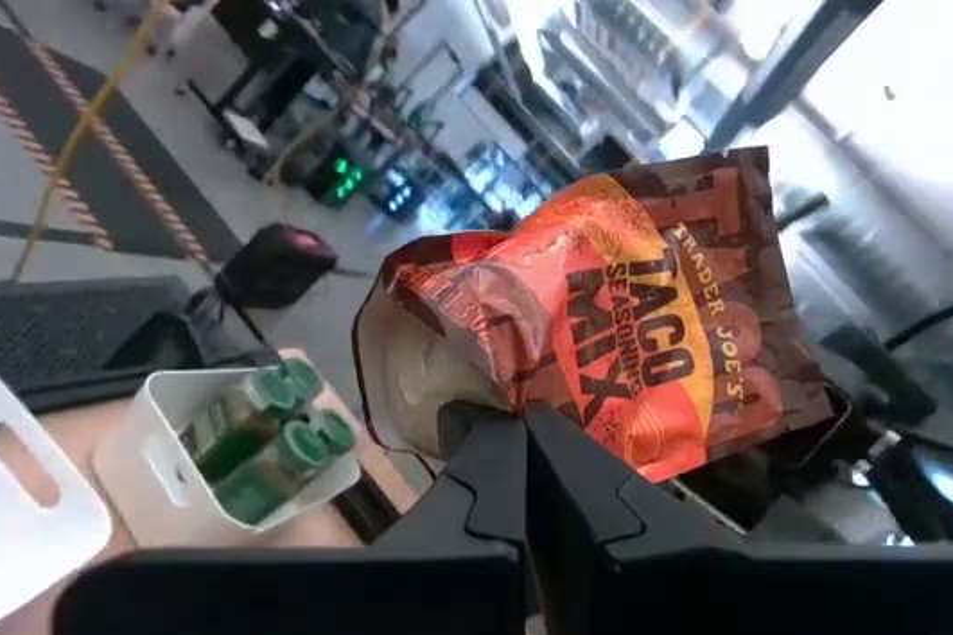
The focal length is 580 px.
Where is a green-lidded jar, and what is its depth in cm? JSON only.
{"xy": [273, 476], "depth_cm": 45.1}
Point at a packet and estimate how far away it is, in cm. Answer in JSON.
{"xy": [607, 313], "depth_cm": 12.8}
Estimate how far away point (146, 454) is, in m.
0.41
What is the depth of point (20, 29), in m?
2.85
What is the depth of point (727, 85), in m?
3.97
